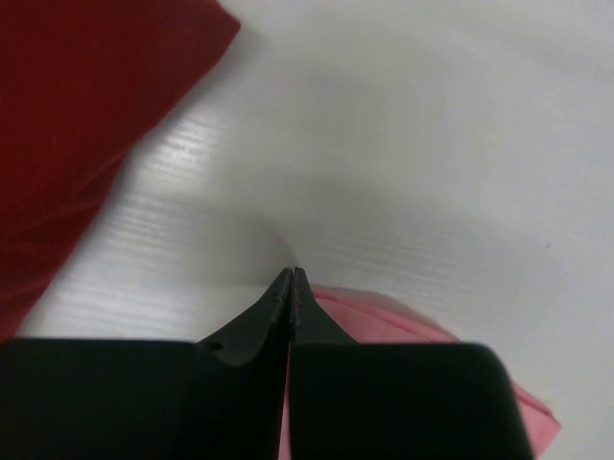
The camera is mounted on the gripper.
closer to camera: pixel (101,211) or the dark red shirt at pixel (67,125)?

The dark red shirt at pixel (67,125)

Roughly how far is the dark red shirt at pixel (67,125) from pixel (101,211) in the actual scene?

~3.2 cm

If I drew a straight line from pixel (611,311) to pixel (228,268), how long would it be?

~18.6 cm

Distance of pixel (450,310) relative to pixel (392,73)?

~10.4 cm

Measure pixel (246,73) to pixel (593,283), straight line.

~18.2 cm

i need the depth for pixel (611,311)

~18.3 cm

